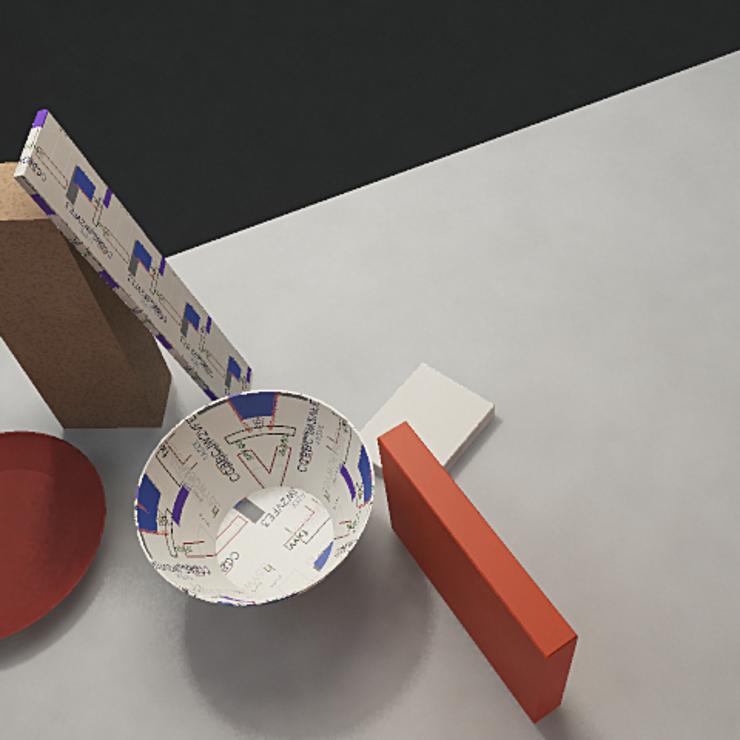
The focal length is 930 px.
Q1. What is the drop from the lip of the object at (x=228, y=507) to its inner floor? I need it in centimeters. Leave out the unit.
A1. 6.4

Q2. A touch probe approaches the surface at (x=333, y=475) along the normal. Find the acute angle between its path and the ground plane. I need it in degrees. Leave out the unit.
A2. 27

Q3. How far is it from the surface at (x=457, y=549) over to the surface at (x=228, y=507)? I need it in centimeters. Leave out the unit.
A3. 18.3

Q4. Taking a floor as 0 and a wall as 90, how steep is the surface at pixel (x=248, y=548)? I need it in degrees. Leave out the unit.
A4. 0

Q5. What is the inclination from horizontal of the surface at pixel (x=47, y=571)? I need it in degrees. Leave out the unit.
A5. 0

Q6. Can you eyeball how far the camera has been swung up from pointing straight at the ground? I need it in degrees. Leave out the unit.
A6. 36

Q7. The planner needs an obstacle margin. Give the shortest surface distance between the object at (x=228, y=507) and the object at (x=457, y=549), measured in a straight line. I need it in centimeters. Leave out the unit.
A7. 0.5

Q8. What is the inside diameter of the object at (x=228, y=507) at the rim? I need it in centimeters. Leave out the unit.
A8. 13.1

